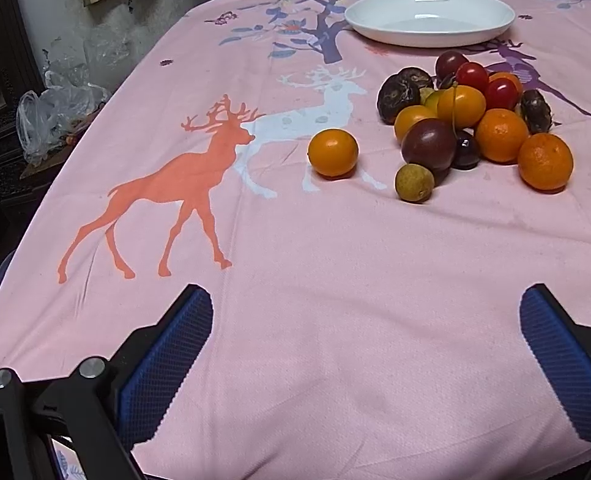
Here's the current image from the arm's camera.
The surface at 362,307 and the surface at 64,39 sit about 167 cm from each other.
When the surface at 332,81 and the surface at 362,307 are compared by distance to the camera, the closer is the surface at 362,307.
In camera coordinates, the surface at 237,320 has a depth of 23 cm.
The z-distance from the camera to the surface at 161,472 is 16 cm.
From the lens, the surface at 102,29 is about 118 cm away.
